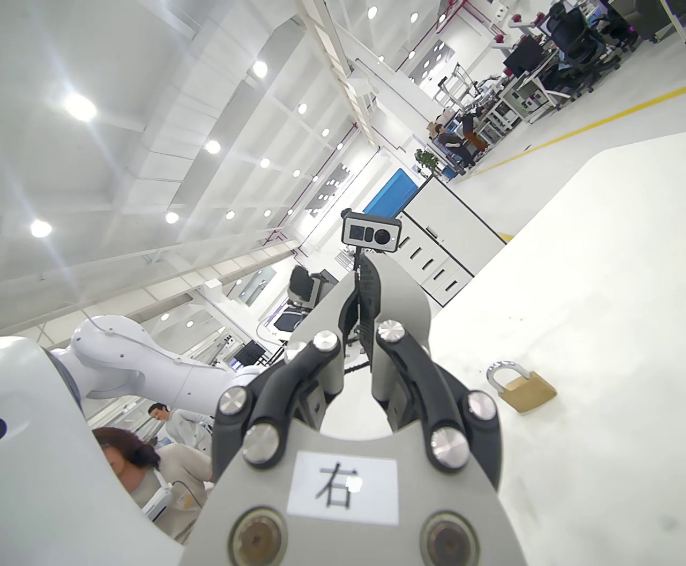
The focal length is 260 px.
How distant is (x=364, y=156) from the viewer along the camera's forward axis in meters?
6.910

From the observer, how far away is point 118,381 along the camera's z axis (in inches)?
17.56

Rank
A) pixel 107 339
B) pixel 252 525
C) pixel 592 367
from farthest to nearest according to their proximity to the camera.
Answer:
pixel 107 339, pixel 592 367, pixel 252 525

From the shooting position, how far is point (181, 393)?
1.515 feet

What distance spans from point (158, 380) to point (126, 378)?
0.060m

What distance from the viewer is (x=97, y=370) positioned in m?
0.422

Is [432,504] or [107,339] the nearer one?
[432,504]

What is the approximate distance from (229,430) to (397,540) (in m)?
0.050

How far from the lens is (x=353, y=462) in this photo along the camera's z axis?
61 mm

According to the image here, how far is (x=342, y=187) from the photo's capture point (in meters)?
6.869

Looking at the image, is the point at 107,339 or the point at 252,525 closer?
the point at 252,525

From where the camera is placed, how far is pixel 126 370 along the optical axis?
0.446 m

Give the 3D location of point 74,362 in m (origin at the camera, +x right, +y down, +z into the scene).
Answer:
(-0.469, 0.171, 0.408)

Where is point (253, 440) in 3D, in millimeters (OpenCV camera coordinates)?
(-23, 46, 64)

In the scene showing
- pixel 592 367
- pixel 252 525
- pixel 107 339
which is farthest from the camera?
pixel 107 339

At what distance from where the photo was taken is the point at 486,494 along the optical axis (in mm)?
56

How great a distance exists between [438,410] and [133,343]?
1.889ft

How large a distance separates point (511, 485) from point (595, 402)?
0.103 meters

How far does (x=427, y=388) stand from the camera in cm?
7.4

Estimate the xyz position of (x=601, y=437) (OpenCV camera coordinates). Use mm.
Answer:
(201, 134, 175)

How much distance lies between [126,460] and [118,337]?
736 mm

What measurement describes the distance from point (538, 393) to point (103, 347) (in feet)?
2.098

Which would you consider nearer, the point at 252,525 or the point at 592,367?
the point at 252,525
